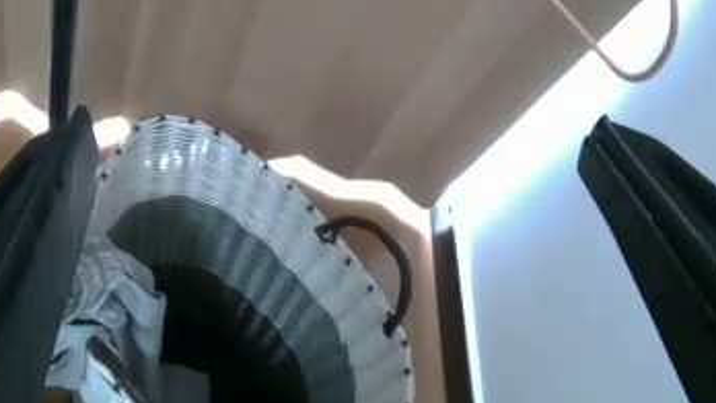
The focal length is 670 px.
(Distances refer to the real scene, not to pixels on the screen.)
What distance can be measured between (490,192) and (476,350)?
264 mm

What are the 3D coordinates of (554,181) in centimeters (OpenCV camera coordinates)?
(28.7, -3.0, 102.7)

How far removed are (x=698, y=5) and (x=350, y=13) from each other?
1.568 feet

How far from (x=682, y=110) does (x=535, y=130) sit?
0.252 metres

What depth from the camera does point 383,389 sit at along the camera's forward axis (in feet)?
2.202

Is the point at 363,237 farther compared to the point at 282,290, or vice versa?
the point at 363,237

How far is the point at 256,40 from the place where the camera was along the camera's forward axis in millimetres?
1071

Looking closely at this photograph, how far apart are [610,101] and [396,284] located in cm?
51.3

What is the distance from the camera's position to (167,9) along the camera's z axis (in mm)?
984

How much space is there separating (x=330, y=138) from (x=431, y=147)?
0.655 feet

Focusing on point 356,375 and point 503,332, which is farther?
point 503,332

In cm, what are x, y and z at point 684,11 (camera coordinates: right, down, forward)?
(40.0, -23.7, 85.6)

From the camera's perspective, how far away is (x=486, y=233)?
3.781 ft

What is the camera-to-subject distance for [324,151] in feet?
4.466

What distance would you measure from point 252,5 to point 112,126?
0.361 metres

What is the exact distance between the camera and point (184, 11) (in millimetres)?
993

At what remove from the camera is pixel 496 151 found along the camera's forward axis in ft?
3.768

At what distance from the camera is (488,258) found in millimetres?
1146

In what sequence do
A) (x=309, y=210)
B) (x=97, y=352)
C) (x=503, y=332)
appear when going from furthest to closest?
(x=503, y=332) → (x=309, y=210) → (x=97, y=352)

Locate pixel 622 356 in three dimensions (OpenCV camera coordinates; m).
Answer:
(0.331, 0.196, 0.893)

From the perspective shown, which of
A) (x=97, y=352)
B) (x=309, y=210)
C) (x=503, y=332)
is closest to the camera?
(x=97, y=352)

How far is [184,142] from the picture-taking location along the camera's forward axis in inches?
32.14

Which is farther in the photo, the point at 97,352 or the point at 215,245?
the point at 215,245
